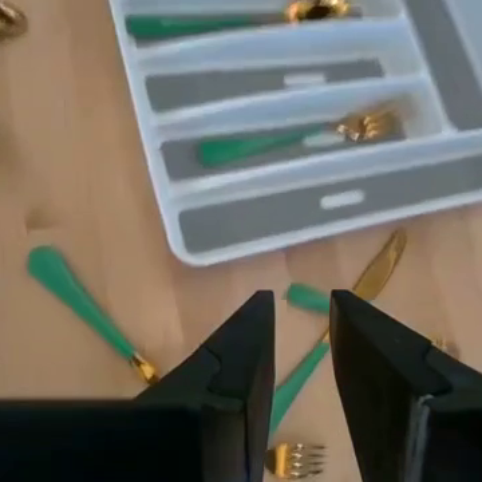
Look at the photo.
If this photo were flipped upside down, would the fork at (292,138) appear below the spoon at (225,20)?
no
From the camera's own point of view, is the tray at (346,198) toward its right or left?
right
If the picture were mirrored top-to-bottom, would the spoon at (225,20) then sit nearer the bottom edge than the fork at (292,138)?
yes
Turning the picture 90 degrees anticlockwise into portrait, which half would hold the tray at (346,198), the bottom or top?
top
